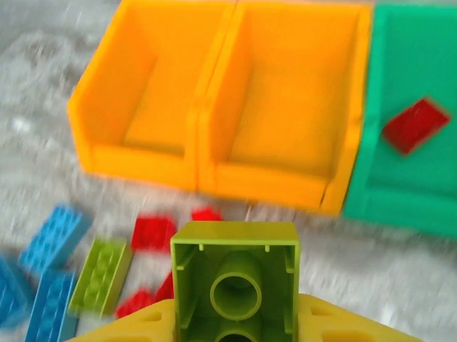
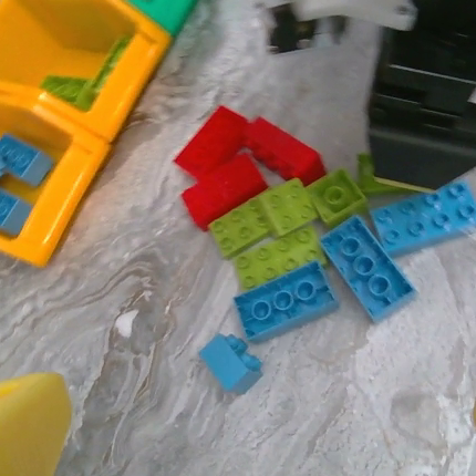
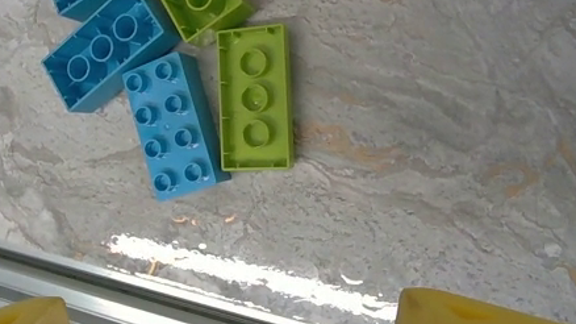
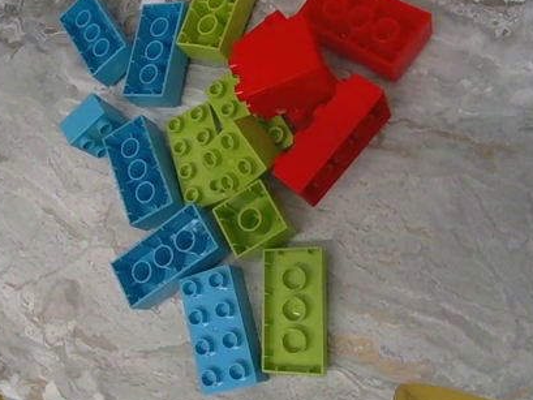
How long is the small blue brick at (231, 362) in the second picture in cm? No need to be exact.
Probably 4 centimetres.

